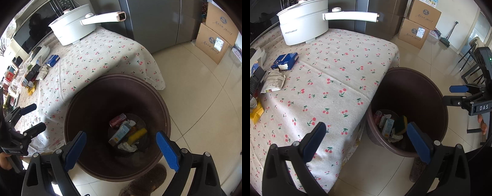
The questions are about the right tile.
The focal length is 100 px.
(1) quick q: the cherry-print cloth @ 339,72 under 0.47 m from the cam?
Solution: Yes.
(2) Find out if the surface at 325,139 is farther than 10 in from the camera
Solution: No.
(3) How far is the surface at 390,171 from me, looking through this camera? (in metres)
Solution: 0.369 m.
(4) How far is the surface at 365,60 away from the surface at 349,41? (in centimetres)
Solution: 12.7 cm.
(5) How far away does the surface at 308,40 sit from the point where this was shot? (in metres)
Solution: 0.262 m.
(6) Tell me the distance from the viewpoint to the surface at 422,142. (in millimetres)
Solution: 71 mm.
